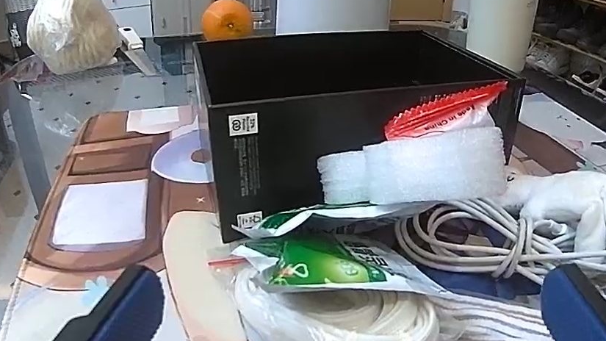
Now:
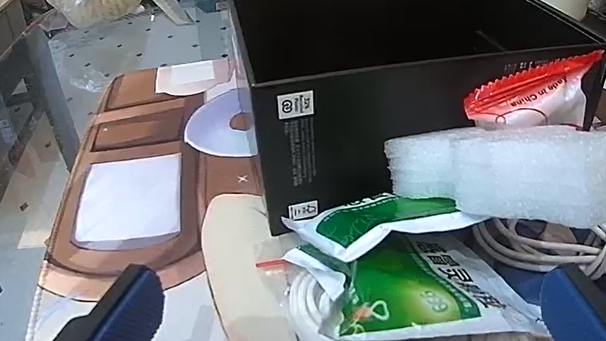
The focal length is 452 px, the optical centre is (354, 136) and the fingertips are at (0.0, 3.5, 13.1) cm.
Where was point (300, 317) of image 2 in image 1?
[244, 299]
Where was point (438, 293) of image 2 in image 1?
[351, 263]
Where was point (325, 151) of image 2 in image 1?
[268, 168]
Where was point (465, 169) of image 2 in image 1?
[375, 167]
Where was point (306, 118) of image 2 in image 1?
[252, 136]
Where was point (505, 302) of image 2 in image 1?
[412, 278]
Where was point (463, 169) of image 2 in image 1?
[373, 167]
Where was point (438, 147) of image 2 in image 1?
[357, 156]
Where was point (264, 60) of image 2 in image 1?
[219, 90]
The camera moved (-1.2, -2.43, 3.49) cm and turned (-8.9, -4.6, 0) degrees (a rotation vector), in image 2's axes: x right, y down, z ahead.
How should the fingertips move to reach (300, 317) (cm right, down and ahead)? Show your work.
Same point in image 1: (244, 299)
Lens distortion: large, but it mostly cancels out here
Without the rotation = (244, 299) rotated by (8.9, 4.6, 0) degrees = (286, 221)
Disparity in y = 221 - 317 = -96 px
Pixels from centre = 221 - 136 = 85 px
Depth = (focal length × move down - pixels from centre × move ahead) / disparity = (452 × (-2.43) - 85 × 3.49) / (-96) = (-1098.36 - 296.65) / (-96) = -1395.01 / (-96) = 14.5 cm
Right of the camera ≈ -1.8 cm
Down from the camera ≈ 6.2 cm
From the fingertips = (right, down, depth) - fingertips = (-1.8, 6.2, 14.5) - (0.0, 3.5, 13.1) = (-1.8, 2.7, 1.4) cm
If I closed now, would that point be between the fingertips? no
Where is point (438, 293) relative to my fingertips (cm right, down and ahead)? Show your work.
Same point in image 1: (351, 263)
Lens distortion: small
Without the rotation = (351, 263) rotated by (8.9, 4.6, 0) degrees = (387, 190)
Disparity in y = 190 - 293 = -103 px
Pixels from centre = 190 - 136 = 54 px
Depth = (focal length × move down - pixels from centre × move ahead) / disparity = (452 × (-2.43) - 54 × 3.49) / (-103) = (-1098.36 - 188.46) / (-103) = -1286.82 / (-103) = 12.5 cm
Right of the camera ≈ 2.5 cm
Down from the camera ≈ 4.6 cm
From the fingertips = (right, down, depth) - fingertips = (2.5, 4.6, 12.5) - (0.0, 3.5, 13.1) = (2.5, 1.1, -0.6) cm
If I closed now, would that point be between the fingertips? maybe
